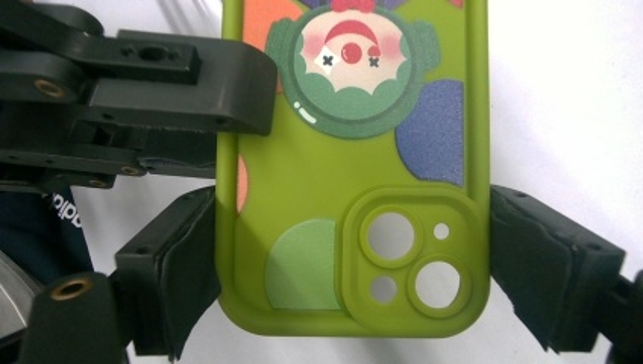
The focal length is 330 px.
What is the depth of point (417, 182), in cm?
8.2
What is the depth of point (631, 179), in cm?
15.9
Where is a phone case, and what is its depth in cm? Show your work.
Position in the image: (354, 193)
Edges: (217, 168), (487, 168)
Span in pixels = 487 - 217 = 270 px
Real span: about 6.7 cm
Distance = focal length * real span / span in pixels = 330 * 6.7 / 270 = 8.2 cm
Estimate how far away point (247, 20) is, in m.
0.083
